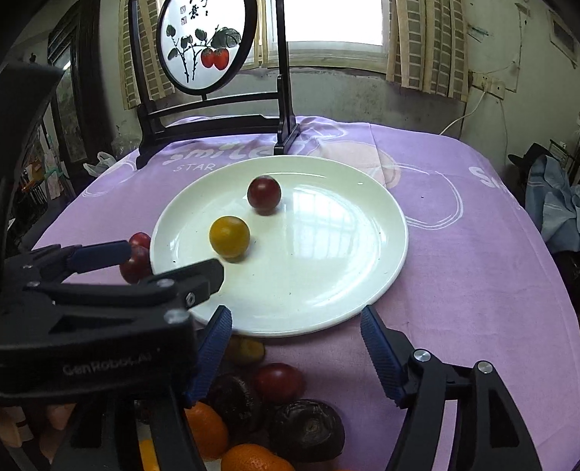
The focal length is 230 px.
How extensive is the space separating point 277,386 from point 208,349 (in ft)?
0.204

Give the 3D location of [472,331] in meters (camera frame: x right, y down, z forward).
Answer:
(0.157, 0.080, 0.143)

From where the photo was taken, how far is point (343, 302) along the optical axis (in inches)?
6.54

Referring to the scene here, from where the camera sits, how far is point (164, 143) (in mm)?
480

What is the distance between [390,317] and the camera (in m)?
0.170

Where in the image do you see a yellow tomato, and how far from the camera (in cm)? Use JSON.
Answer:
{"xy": [230, 236], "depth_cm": 20.2}

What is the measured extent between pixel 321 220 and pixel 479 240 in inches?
7.74

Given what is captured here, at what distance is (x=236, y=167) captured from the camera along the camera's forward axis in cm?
31.0

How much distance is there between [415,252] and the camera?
0.214 metres

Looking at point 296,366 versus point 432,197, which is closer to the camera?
point 296,366

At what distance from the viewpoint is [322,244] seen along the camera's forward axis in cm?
22.8

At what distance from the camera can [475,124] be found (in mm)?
725

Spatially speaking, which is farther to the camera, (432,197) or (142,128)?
(142,128)

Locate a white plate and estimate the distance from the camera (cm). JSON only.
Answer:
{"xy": [334, 279], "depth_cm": 19.7}

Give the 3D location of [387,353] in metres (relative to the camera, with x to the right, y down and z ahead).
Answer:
(0.038, 0.046, 0.078)

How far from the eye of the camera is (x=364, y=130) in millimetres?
446

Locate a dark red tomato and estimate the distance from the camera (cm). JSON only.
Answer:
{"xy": [264, 194], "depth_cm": 24.5}

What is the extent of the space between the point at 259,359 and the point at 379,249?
145 mm

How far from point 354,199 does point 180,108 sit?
1.373 feet

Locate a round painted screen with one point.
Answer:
(208, 40)

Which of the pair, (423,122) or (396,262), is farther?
(423,122)
